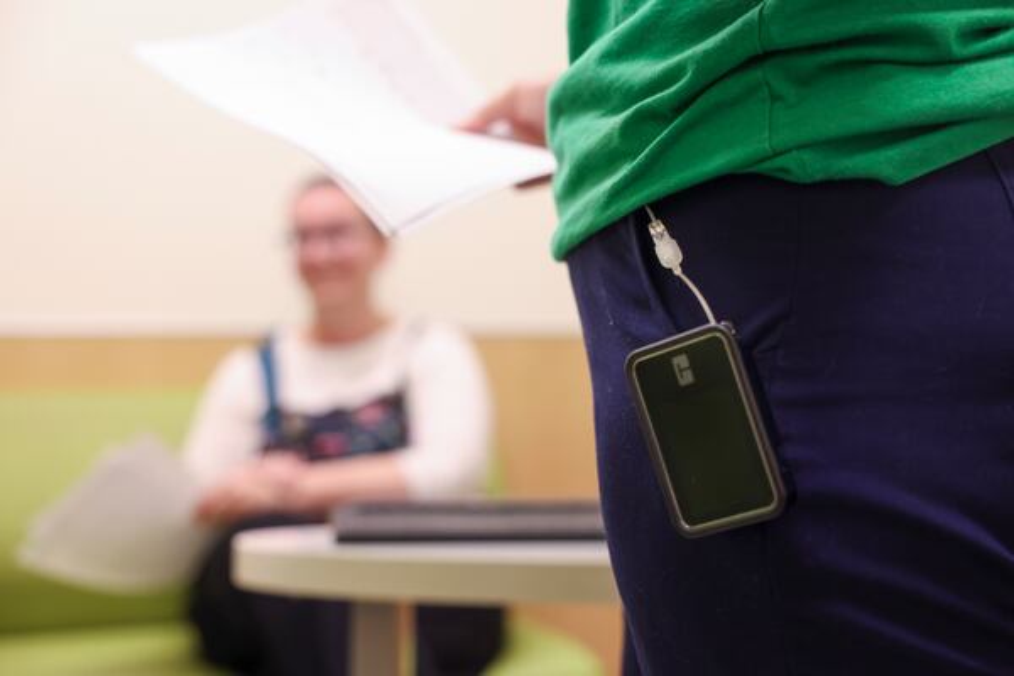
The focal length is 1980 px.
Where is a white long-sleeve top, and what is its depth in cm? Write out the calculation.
Pixel: (357, 384)
Edge pixels: (201, 401), (489, 401)
Span in the image = 489 - 201 = 288 px
True span ≈ 48.8 cm
Distance from the camera = focal length × true span / span in the image = 1980 × 48.8 / 288 = 335.5 cm
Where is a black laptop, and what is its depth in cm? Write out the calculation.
Pixel: (467, 523)
Edge pixels: (332, 519), (599, 523)
Span in the image = √((599 - 332)² + (523 - 519)²) = 267 px
True span ≈ 27.9 cm
Distance from the camera = focal length × true span / span in the image = 1980 × 27.9 / 267 = 206.9 cm
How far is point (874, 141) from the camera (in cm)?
132.6
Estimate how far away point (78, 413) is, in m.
3.41
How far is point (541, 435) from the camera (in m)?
3.81
